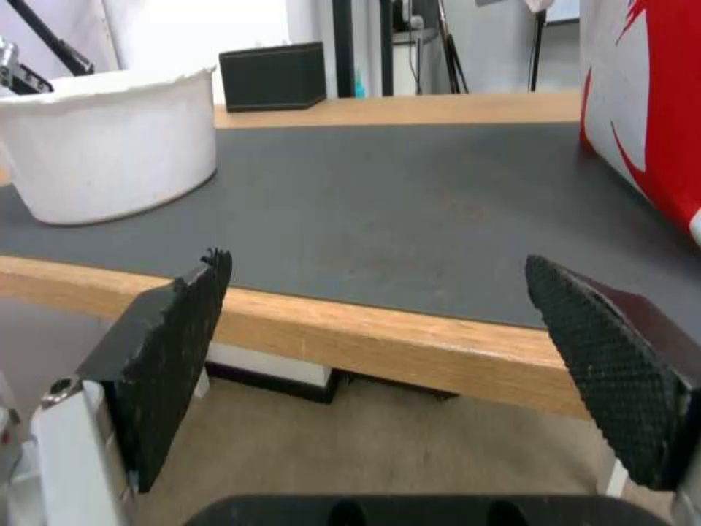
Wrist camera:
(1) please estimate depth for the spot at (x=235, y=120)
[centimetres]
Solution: Looks like 71.8 cm.
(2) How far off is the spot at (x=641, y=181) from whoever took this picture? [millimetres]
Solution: I'd estimate 254 mm.
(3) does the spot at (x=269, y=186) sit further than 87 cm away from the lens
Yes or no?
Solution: no
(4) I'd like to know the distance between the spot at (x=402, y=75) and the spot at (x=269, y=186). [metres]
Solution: The distance is about 1.595 m.
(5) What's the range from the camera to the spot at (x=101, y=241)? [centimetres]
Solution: 33.1 cm or so.
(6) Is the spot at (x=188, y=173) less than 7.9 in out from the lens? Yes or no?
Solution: no
